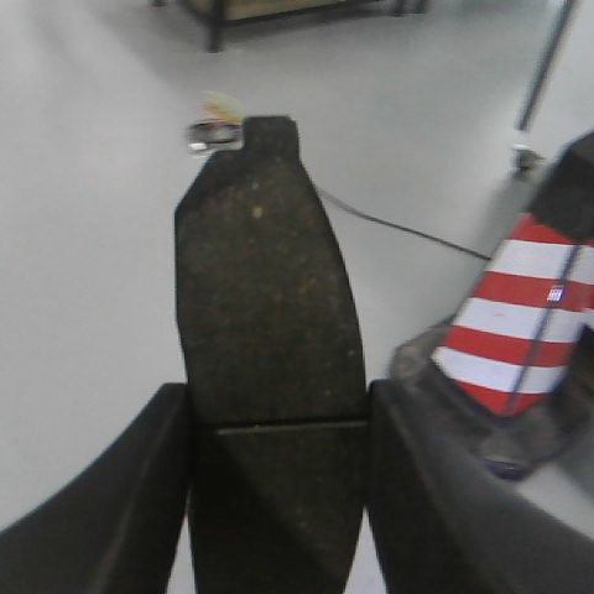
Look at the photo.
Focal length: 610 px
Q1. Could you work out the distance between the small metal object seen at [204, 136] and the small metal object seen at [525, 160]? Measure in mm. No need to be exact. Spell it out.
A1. One thousand one hundred twenty-eight millimetres.

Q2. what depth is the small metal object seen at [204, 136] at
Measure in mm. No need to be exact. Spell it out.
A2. Two thousand one hundred eighty millimetres.

